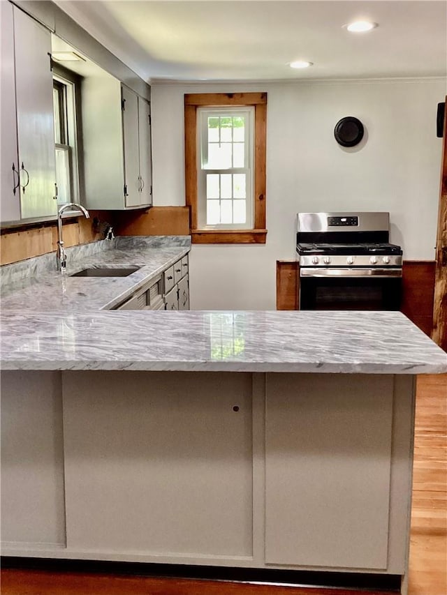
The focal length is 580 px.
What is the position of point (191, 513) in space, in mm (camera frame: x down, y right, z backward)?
(730, -107, -1970)

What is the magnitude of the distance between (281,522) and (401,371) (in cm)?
69

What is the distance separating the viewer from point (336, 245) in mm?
5168

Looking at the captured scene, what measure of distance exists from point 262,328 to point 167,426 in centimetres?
48

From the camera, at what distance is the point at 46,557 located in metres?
2.05

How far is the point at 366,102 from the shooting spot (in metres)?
5.20

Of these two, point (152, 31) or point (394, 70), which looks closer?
point (152, 31)

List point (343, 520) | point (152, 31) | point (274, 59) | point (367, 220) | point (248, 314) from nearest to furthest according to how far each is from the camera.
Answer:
1. point (343, 520)
2. point (248, 314)
3. point (152, 31)
4. point (274, 59)
5. point (367, 220)

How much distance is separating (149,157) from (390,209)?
2250mm

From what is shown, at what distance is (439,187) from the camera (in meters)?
5.29

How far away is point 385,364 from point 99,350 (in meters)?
0.85

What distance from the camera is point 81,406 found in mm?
1946

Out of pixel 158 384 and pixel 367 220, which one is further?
pixel 367 220

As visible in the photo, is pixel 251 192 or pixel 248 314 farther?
pixel 251 192

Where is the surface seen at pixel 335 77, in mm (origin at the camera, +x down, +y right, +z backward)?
(-1916, 973, -5070)

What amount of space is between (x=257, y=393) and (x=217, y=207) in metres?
3.82

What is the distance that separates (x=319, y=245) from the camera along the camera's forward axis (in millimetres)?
5098

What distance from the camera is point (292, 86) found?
5227 mm

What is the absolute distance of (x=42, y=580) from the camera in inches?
79.7

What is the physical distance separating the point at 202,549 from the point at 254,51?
3.37 m

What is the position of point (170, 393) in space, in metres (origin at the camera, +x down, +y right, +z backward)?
(0.31, -0.17, -1.92)

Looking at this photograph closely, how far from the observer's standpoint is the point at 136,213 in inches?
215

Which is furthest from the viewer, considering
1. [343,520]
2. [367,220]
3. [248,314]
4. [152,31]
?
[367,220]
